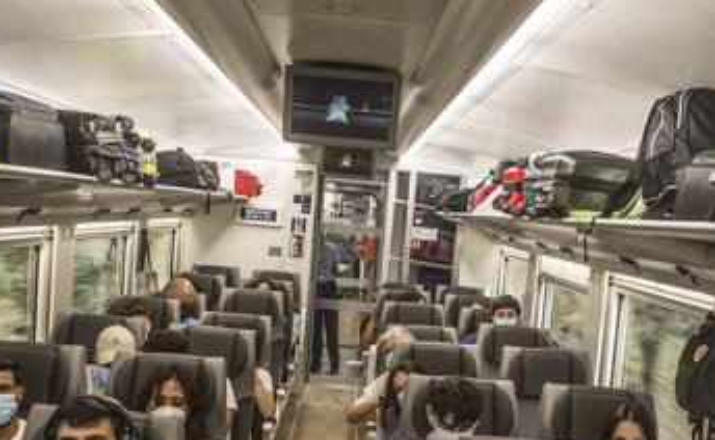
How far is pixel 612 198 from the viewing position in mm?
3809

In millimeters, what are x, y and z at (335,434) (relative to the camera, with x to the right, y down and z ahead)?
(-210, 2100, 7479)

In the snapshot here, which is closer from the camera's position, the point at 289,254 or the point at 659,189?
the point at 659,189

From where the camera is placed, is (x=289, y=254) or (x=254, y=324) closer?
(x=254, y=324)

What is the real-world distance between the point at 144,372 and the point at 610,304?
3.74m

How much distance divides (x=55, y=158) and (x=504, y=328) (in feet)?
11.2

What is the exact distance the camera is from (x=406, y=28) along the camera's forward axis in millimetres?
4243

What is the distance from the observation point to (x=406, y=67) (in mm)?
5459

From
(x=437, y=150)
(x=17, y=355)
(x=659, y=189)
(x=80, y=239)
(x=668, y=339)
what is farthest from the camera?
(x=437, y=150)

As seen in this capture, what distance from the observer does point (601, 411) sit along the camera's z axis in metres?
3.72

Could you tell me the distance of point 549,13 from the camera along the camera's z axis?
313cm

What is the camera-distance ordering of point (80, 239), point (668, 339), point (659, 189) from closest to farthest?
point (659, 189), point (668, 339), point (80, 239)

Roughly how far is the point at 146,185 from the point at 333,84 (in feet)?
5.01

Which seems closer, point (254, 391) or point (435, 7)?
point (435, 7)

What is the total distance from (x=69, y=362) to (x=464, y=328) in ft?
12.8

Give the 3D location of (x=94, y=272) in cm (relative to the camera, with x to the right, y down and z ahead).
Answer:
(-268, 55, 806)

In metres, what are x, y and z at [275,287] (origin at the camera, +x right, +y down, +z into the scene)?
(-0.91, 0.76, 8.65)

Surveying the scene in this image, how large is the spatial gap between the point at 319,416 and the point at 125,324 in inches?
132

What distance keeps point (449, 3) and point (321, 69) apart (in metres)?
2.14

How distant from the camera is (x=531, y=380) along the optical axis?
4873 millimetres

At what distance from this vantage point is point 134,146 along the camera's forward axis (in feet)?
16.0

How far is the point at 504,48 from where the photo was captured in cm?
383

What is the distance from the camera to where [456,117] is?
6836 millimetres
